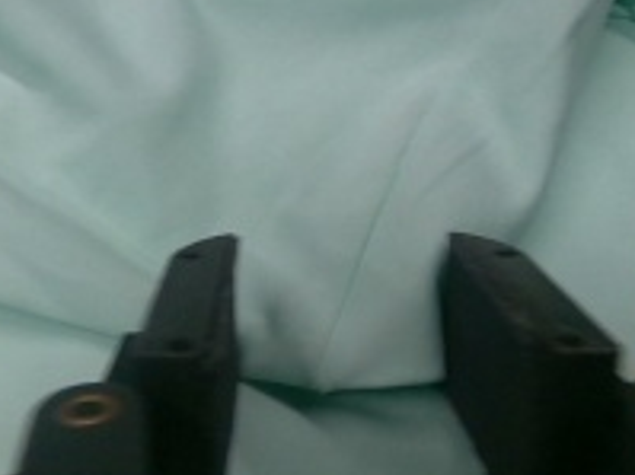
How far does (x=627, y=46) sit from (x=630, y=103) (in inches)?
0.59

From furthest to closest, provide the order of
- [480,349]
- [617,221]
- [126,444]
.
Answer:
[617,221] → [480,349] → [126,444]

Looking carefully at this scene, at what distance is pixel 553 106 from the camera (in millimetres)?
105

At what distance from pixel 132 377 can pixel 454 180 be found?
5.3cm

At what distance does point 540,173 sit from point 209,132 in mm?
50

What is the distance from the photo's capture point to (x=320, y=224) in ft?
0.32

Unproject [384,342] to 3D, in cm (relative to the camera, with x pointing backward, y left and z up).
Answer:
(-9.1, -0.9, -1.4)

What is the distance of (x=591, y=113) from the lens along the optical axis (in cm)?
11.4

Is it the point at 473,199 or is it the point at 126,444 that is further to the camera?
the point at 473,199

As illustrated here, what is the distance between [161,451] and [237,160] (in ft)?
0.16

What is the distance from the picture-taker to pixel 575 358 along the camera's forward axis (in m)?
0.07

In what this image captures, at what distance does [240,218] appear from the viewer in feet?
0.33

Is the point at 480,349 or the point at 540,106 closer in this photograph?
the point at 480,349

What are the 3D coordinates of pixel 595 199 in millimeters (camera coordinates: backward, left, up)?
(-104, -40, 6)

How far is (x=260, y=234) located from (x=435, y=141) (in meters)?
0.03

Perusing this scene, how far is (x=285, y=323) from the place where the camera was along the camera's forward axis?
91mm

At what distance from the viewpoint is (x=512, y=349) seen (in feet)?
0.24

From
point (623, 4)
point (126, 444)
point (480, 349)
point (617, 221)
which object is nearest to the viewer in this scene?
point (126, 444)

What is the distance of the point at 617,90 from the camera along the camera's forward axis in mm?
117

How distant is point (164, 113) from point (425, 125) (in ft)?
0.13

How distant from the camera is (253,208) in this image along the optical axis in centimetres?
10.0

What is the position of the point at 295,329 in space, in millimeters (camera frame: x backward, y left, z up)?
(-90, 3, -12)
